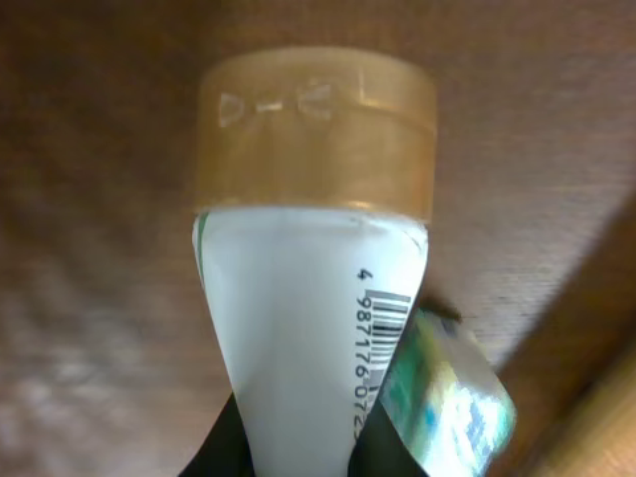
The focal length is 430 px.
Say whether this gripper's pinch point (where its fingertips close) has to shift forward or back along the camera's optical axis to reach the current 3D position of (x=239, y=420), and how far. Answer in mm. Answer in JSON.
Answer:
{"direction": "back", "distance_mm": 24}

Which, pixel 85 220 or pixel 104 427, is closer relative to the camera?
pixel 85 220

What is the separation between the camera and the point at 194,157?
0.551ft

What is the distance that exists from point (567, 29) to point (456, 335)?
0.388 feet

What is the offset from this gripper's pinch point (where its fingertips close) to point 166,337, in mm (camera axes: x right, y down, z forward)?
(-65, 10, 96)

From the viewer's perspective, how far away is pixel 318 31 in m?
0.15

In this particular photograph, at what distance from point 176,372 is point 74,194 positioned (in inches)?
3.56

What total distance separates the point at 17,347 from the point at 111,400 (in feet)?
0.16

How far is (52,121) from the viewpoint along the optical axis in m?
0.17

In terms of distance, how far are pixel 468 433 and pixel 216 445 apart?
102 mm

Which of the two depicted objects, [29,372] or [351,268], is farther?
[29,372]

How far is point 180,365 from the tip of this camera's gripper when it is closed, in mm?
119

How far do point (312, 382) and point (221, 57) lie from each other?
0.441 feet

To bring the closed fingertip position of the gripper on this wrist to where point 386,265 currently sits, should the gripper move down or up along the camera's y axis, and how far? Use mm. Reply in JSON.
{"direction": "up", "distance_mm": 30}

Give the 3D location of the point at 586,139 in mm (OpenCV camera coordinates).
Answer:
(102, -37, 164)

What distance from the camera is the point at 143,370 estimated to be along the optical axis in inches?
7.73

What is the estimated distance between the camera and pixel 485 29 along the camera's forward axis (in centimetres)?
15.4

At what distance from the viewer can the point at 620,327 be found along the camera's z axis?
0.608 ft

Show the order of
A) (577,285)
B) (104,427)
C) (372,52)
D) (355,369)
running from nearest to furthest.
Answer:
(355,369) → (372,52) → (577,285) → (104,427)

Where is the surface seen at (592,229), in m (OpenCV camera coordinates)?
(0.110, -0.003, 0.174)

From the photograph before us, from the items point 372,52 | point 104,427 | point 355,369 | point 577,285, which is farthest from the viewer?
point 104,427

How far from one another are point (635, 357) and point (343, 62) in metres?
0.20

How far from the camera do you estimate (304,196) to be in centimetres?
6.4

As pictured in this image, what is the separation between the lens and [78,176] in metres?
0.17

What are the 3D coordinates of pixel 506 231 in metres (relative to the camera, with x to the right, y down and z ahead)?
(0.076, -0.003, 0.175)

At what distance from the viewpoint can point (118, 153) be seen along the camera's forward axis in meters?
0.17
